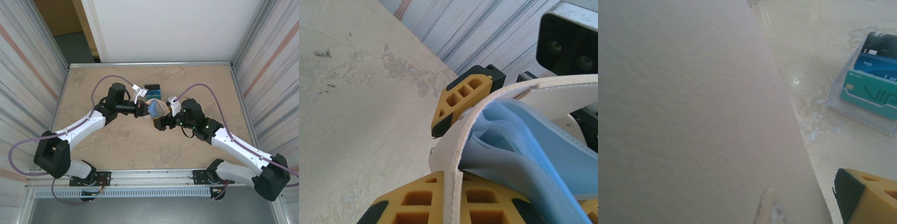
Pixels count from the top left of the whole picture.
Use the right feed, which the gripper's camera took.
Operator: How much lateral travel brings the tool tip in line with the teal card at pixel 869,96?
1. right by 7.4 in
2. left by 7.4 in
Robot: 1.
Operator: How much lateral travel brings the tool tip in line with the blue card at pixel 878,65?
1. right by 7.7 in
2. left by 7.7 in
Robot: 1.
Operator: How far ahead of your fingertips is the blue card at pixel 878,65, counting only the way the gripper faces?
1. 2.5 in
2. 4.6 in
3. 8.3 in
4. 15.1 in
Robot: 3.
